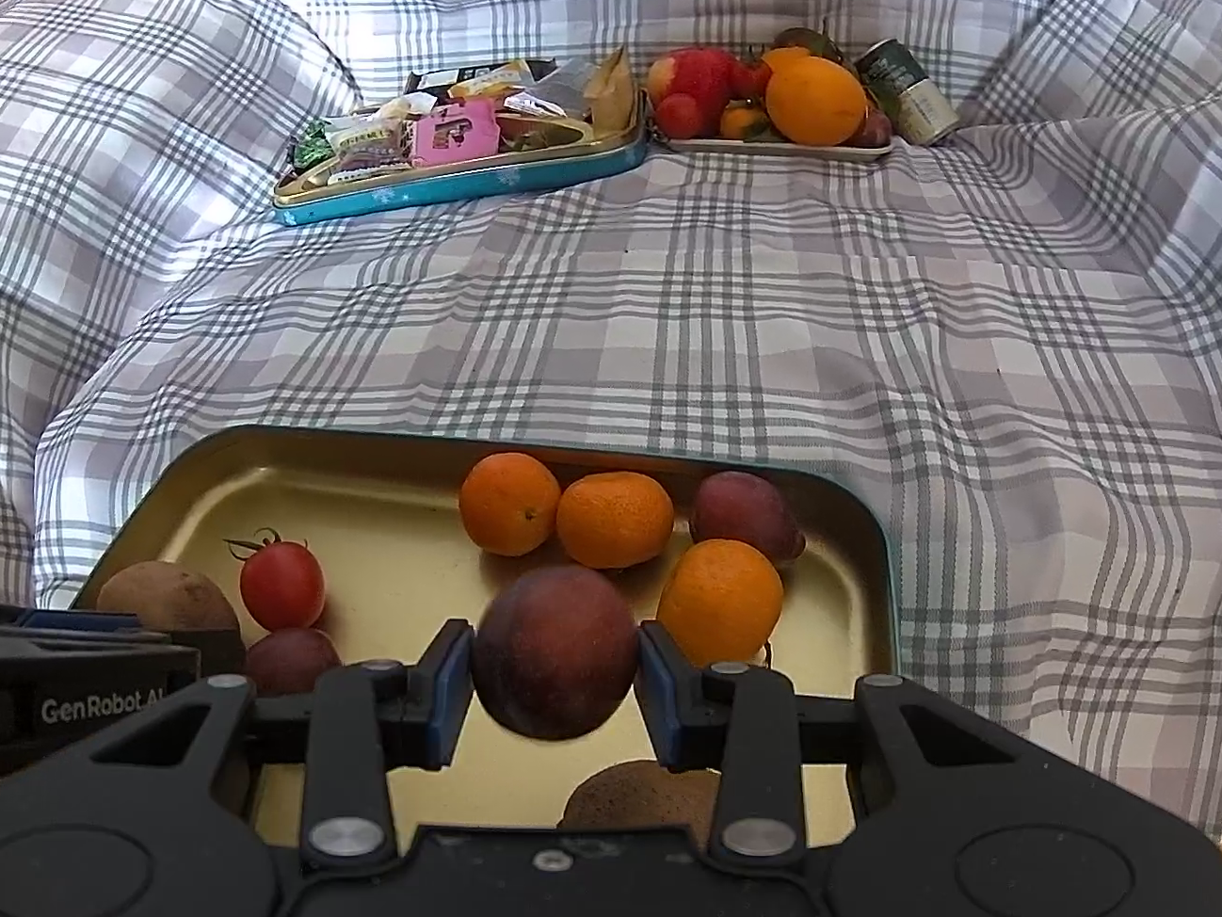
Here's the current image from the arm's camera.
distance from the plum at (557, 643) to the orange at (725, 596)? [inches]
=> 4.0
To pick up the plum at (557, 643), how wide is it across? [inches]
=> 1.2
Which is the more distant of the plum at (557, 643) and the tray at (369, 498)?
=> tray
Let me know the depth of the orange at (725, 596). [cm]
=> 20.8
